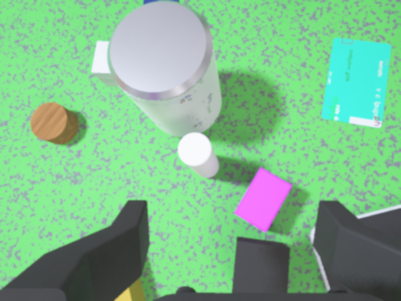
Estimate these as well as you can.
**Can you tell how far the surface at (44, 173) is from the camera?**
30.8 centimetres

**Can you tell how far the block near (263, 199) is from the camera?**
23.6 centimetres

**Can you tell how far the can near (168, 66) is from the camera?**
19.3 centimetres

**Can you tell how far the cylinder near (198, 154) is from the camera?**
20.6 centimetres

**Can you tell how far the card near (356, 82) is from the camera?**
28.5 centimetres

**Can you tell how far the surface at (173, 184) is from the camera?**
28.9 centimetres

